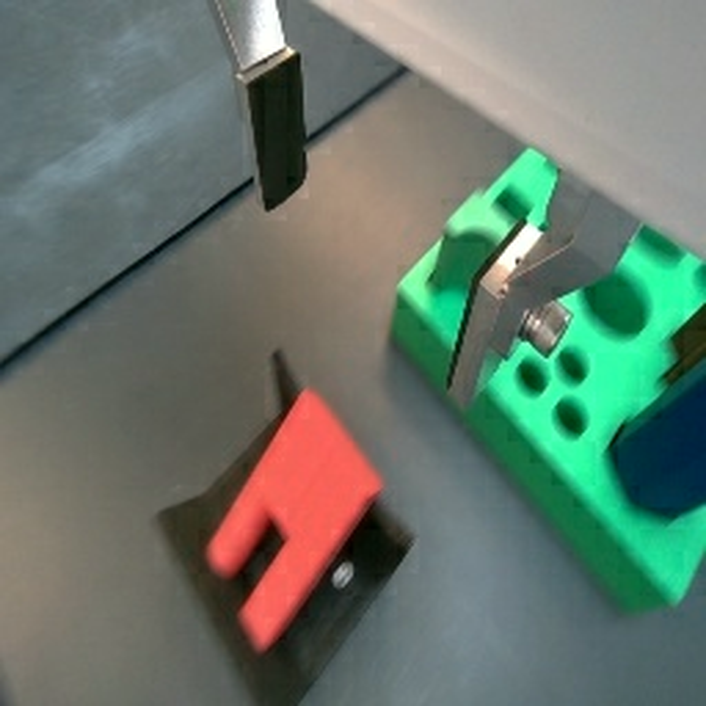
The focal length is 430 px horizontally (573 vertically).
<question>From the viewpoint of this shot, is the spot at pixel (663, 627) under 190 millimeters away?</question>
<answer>No</answer>
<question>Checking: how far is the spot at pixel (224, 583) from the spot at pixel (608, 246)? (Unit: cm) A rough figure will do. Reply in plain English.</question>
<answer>distance from the spot at pixel (224, 583) to the spot at pixel (608, 246) is roughly 25 centimeters</answer>
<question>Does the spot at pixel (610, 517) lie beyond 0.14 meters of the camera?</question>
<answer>Yes</answer>
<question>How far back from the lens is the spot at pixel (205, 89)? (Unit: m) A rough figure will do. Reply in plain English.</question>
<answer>The spot at pixel (205, 89) sits 0.39 meters from the camera.</answer>
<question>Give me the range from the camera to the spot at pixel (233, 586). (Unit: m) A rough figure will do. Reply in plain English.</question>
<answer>Along the camera's viewing axis, the spot at pixel (233, 586) is 0.27 meters out.</answer>
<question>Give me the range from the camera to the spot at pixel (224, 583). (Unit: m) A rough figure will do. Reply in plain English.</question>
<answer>The z-distance from the camera to the spot at pixel (224, 583) is 0.27 meters.</answer>
